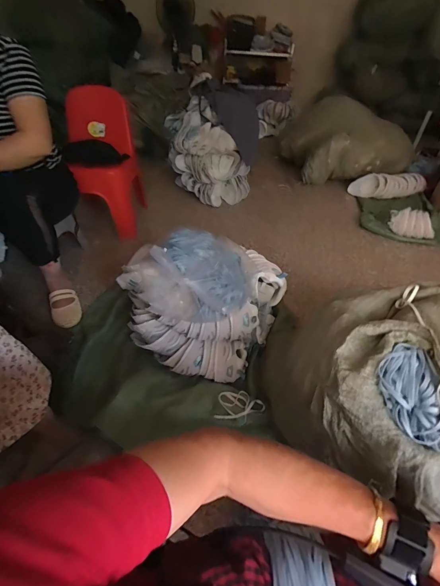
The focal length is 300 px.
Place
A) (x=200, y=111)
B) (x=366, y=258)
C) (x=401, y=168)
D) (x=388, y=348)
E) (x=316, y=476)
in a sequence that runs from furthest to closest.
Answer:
1. (x=401, y=168)
2. (x=200, y=111)
3. (x=366, y=258)
4. (x=388, y=348)
5. (x=316, y=476)

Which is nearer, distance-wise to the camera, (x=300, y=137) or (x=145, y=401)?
(x=145, y=401)

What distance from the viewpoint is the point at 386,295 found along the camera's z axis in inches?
27.50

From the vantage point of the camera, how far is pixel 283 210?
187.6 centimetres

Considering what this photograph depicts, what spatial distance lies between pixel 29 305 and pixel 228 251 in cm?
73.9

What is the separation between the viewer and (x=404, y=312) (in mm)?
651

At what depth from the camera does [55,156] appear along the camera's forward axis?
107.8 cm

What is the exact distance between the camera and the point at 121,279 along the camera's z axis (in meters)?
0.88

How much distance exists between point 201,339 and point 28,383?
475 mm

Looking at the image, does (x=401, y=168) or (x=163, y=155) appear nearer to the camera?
(x=401, y=168)

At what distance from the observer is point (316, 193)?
2025 mm

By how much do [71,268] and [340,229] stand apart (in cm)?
141.3

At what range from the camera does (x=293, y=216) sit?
1.83m

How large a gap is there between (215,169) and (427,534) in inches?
71.05

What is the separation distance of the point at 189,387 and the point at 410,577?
663 millimetres

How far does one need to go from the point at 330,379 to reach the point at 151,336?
21.24 inches

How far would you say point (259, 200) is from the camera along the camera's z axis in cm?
192.5

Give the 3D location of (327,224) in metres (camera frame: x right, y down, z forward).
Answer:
(0.631, -0.406, 1.745)

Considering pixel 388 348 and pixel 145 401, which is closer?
pixel 388 348

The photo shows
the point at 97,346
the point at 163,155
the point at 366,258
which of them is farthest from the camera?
the point at 163,155

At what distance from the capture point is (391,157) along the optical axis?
196.1 centimetres

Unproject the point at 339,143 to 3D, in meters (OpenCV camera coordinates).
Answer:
(0.753, -0.941, 1.867)

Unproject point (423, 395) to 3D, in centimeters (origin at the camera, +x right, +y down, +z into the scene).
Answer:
(34.2, 17.3, 49.9)
